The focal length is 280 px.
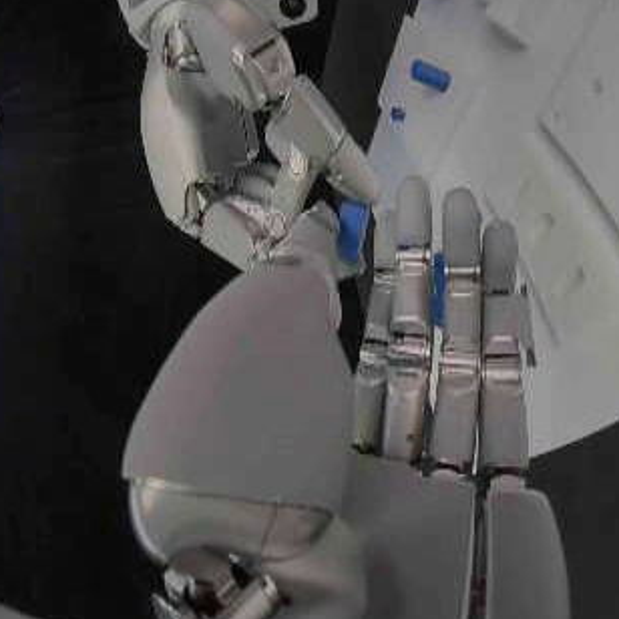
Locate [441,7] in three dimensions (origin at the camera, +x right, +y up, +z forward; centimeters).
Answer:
(13.0, 24.8, 19.2)

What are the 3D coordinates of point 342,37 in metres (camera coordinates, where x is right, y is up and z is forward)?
(0.062, 0.455, 0.462)

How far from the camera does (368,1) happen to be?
34.0 cm

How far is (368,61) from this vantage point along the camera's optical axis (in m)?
0.370

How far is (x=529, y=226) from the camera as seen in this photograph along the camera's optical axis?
0.475ft

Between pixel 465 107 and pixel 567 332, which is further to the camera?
pixel 465 107

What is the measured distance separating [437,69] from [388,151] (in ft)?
0.456

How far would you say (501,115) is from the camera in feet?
0.514

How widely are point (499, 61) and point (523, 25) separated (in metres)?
0.037

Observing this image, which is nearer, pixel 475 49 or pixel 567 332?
pixel 567 332

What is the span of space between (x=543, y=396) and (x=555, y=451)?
1.37 inches

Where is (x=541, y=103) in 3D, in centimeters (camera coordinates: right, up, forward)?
(15.5, 11.1, 12.2)

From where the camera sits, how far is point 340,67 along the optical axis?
0.486 m

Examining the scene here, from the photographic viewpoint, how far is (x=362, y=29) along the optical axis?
0.376m

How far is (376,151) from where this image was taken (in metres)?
0.358

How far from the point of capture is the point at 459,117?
0.196 meters

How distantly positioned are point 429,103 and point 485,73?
6.9cm

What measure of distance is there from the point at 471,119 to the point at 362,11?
1.138 ft

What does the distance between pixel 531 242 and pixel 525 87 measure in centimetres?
9.2

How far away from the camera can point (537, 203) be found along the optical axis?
13.6 cm
